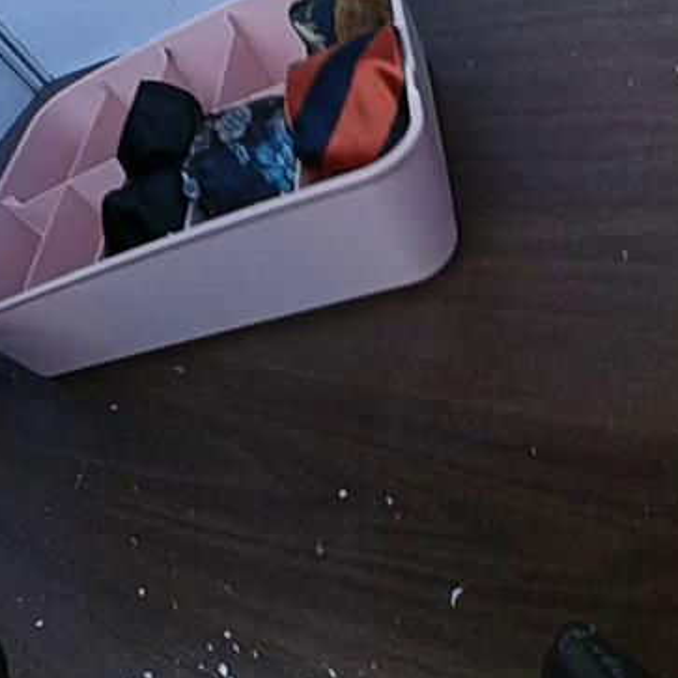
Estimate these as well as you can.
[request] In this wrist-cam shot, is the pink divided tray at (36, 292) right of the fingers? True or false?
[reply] false
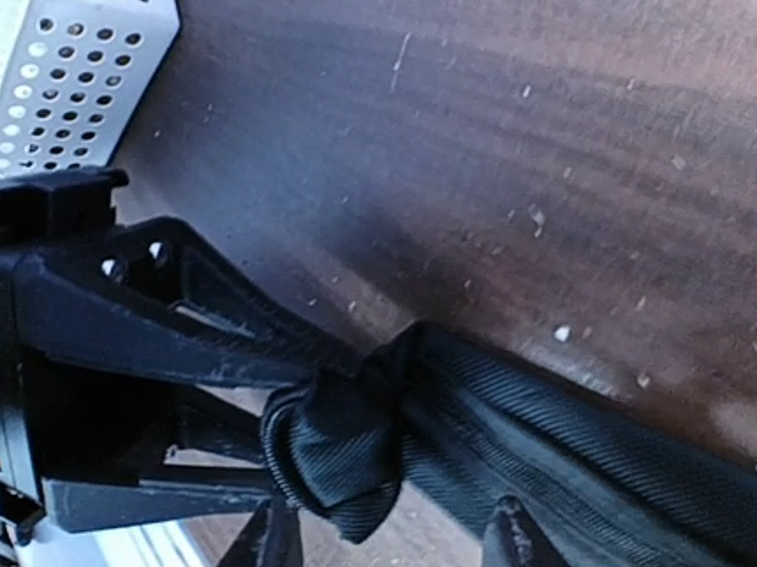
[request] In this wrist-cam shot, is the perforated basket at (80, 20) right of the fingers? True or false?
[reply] false
